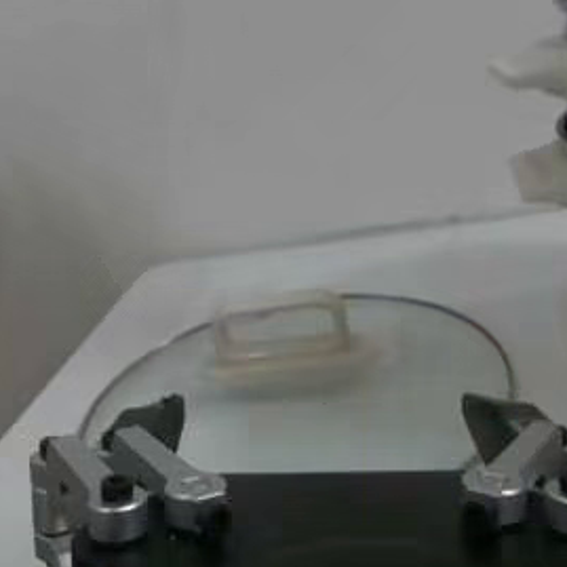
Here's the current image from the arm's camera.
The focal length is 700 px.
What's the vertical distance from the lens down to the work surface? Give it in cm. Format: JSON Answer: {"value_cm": 24.2}
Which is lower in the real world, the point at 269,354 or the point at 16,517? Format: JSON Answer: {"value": "point at 16,517"}
